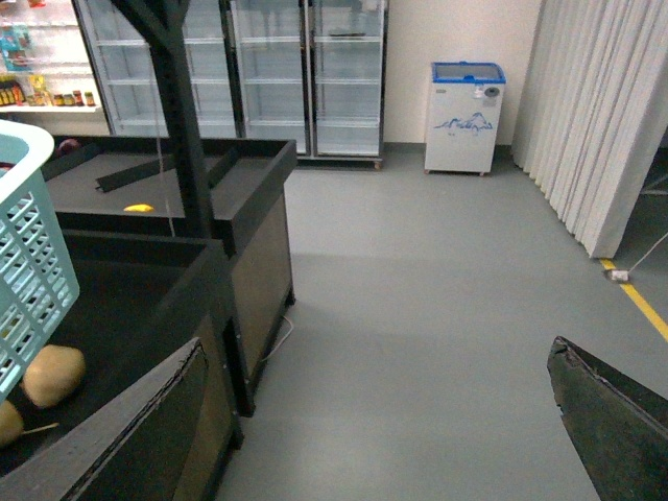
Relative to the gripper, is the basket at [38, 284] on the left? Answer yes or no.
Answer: yes
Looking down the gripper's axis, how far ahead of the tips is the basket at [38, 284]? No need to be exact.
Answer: 9 in
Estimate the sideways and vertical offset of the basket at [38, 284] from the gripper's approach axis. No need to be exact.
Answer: left: 11 in and down: 5 in
